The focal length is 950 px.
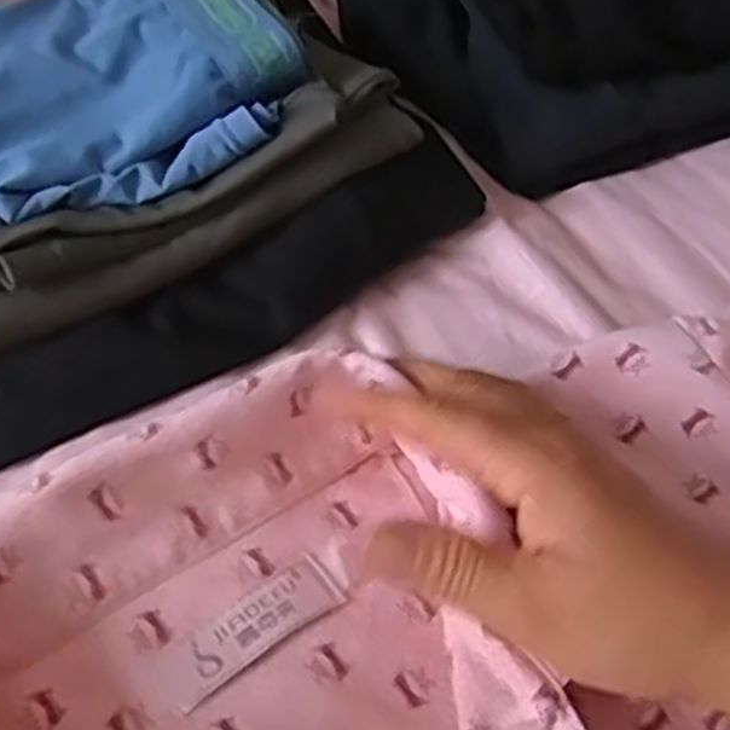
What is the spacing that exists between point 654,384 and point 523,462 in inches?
4.31

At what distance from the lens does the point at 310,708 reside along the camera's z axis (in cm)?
29.9

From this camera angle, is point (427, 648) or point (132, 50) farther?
point (132, 50)

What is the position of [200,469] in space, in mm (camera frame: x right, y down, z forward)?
(-55, 34, 330)

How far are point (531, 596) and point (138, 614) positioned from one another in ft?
0.407

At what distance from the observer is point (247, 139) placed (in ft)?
1.250

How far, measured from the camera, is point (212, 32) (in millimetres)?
402

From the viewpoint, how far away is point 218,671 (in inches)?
11.91

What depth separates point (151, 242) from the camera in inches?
14.92

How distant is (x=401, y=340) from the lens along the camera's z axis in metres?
0.402

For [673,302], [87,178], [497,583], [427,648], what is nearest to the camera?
[497,583]

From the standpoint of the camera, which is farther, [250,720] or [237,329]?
[237,329]

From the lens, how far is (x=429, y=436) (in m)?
0.303

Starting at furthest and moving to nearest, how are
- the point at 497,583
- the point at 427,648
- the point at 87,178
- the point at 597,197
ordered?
the point at 597,197 → the point at 87,178 → the point at 427,648 → the point at 497,583

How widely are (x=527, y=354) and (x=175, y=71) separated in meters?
0.190

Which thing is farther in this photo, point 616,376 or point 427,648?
point 616,376

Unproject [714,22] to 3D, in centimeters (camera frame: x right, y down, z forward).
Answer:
(18.4, -18.0, 47.2)

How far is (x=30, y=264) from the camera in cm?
35.5

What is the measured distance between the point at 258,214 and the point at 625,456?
177 mm

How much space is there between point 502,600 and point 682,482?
0.395 feet

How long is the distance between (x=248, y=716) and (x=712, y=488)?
7.19 inches

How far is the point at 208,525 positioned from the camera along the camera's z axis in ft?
1.078

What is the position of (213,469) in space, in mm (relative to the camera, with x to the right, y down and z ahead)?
(-51, 34, 333)
